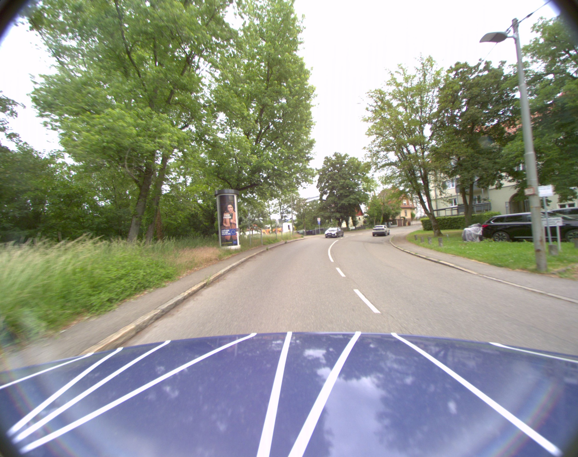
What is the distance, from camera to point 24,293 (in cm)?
360

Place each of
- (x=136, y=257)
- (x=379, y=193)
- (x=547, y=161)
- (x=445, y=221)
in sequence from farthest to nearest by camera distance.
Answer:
1. (x=379, y=193)
2. (x=445, y=221)
3. (x=547, y=161)
4. (x=136, y=257)

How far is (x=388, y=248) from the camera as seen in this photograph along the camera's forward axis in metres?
15.4

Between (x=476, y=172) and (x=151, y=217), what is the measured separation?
2462cm

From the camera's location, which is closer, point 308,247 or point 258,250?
point 258,250

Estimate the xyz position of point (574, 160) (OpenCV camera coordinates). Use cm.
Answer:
(1615, -398, 1150)

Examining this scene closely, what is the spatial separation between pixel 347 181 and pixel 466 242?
26.5 metres

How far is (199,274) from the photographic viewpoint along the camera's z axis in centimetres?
738

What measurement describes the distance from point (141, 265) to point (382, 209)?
54222 mm

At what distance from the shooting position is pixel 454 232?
2152cm

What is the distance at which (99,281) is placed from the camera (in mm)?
4267

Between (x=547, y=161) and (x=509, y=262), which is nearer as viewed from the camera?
(x=509, y=262)

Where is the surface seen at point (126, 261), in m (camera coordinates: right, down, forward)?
(-4.55, 0.84, 5.63)

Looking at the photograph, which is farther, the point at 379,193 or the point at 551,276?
the point at 379,193

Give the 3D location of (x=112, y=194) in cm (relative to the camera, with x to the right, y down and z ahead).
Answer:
(-1679, -341, 1924)

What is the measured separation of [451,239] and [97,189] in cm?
3100

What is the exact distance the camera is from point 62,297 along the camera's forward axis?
3765 mm

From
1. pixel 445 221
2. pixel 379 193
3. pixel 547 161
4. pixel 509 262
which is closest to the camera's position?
pixel 509 262

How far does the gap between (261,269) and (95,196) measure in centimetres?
2161

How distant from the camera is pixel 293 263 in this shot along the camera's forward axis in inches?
375

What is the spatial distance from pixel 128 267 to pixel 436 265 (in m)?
11.1

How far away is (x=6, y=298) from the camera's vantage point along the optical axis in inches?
116

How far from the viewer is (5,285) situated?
116 inches
